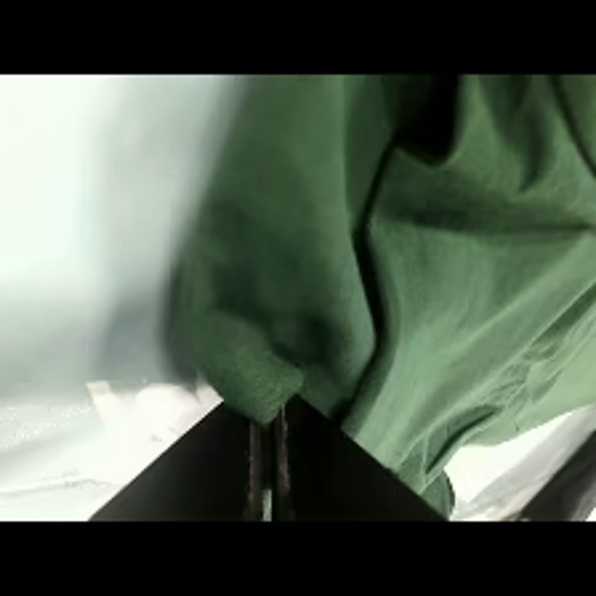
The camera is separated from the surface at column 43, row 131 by 4.0 in.
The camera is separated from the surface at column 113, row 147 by 4.3 in.
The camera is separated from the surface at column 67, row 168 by 4.2 in.
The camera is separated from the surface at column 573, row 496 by 29.2 in.
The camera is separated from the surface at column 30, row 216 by 4.3 in.
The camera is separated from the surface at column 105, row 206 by 4.6 in.
